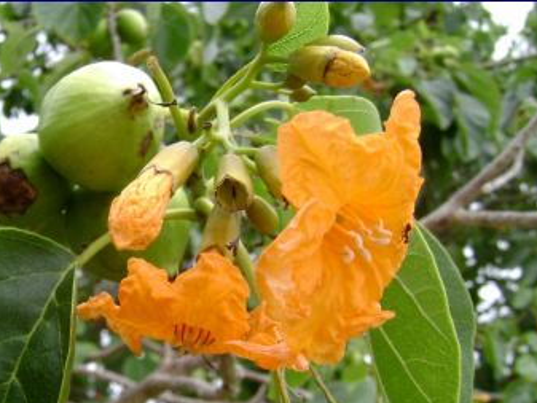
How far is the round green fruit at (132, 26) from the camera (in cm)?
47.9
